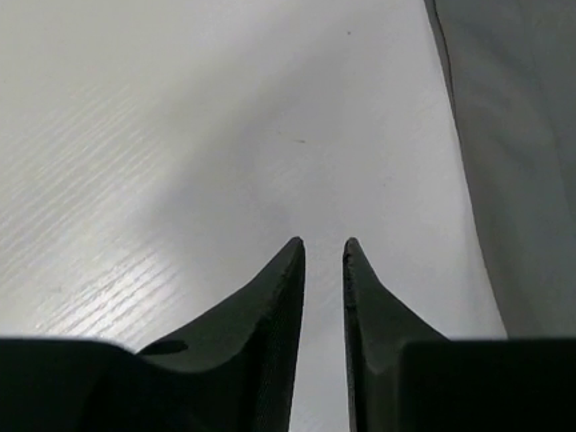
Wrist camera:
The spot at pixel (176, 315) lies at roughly 10.9 inches from the camera.
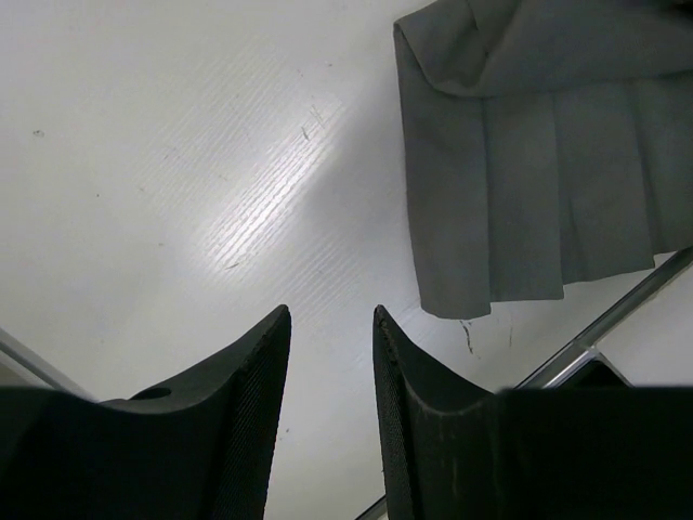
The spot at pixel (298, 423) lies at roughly 14.7 inches from the camera.
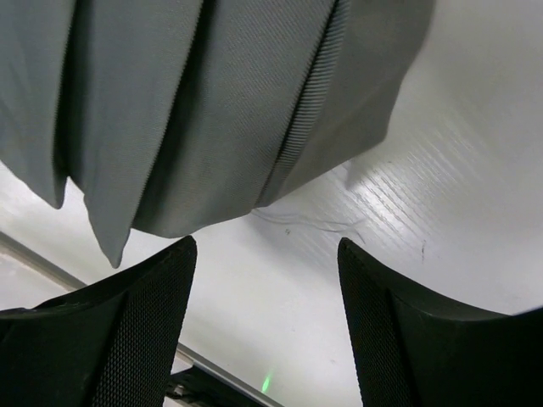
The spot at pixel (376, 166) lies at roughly 5.7 inches from the camera.
